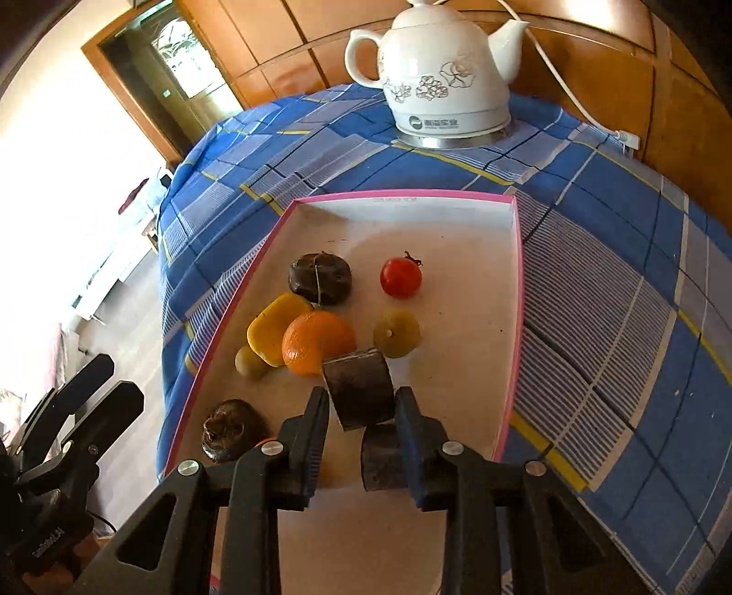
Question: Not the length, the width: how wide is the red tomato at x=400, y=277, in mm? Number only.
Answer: 26

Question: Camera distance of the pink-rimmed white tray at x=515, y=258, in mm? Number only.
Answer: 142

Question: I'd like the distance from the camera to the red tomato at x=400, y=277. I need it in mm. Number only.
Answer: 165

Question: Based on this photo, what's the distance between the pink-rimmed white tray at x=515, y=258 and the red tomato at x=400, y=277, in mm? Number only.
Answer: 70

